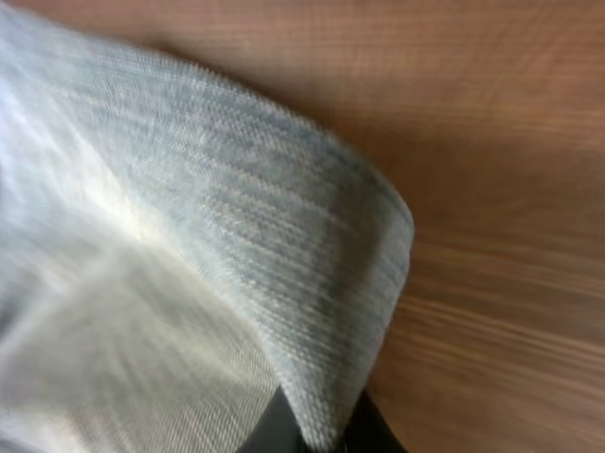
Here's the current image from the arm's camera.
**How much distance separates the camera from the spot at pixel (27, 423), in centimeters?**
I'd estimate 23.1 cm.

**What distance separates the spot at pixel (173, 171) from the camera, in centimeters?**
Depth: 17.7 cm.

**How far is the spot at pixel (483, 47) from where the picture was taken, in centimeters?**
Close to 11.7 cm.

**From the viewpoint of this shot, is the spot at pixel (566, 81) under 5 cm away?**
no

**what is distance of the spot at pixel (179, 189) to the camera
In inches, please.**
It's 6.9 in away.

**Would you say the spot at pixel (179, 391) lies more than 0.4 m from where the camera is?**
no

